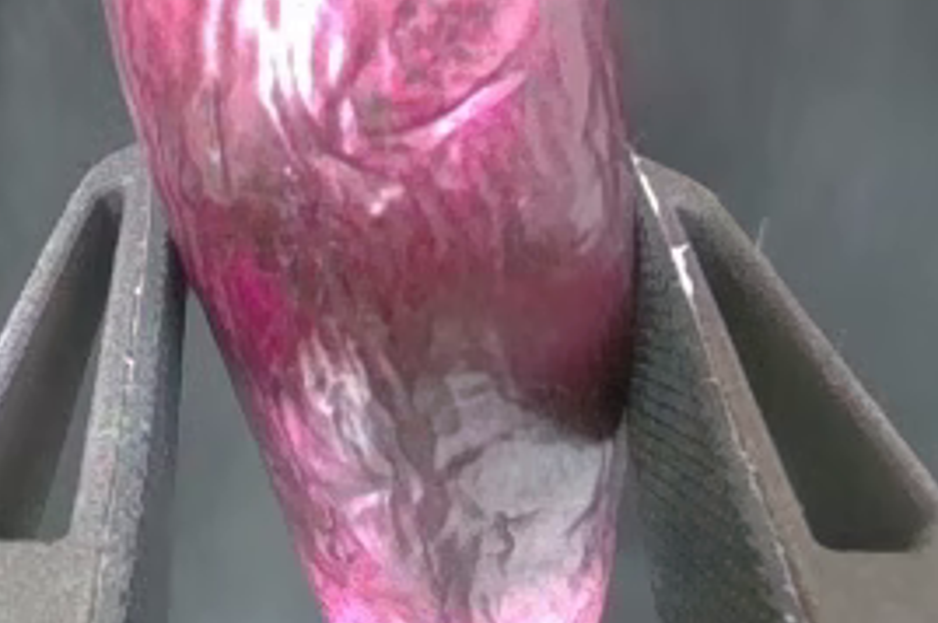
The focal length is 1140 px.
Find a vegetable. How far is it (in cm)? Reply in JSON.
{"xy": [369, 267], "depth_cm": 9.7}
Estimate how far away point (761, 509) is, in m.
0.084
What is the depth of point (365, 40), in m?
0.089
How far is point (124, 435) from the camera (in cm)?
9.0
